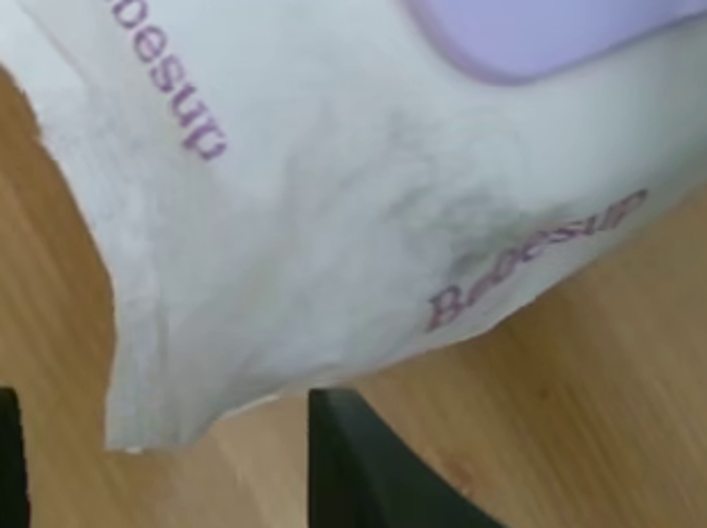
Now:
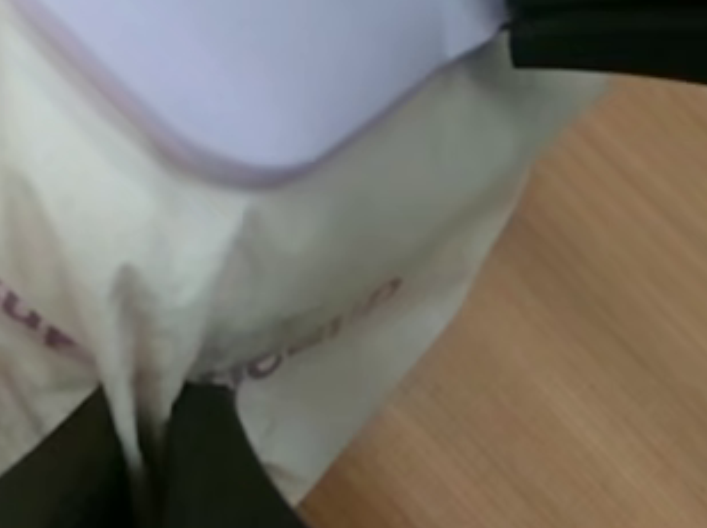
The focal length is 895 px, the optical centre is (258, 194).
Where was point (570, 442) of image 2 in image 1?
out of view
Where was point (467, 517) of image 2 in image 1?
[609, 384]
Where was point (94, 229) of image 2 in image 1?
[378, 76]
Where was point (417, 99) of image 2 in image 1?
[645, 28]
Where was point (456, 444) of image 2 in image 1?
[616, 325]
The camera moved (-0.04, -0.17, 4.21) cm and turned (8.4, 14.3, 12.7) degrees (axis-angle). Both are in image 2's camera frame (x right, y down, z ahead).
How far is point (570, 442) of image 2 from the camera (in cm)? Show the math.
Match in image 1: out of view, so can't triangulate
Depth by eye ≈ 19.8 cm
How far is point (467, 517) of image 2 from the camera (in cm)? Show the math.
Match in image 1: (609, 384)
Lens distortion: small
Without the rotation = (609, 384) rotated by (-8.4, -14.3, -12.7) degrees = (424, 451)
Shift in y = 451 - 517 = -66 px
Pixels from centre = 451 - 194 = 257 px
Depth = (focal length · move down - pixels from centre · move ahead) / shift = (895 · (-0.17) - 257 · 4.21) / (-66) = (-152.15 - 1081.97) / (-66) = -1234.12 / (-66) = 18.7 cm
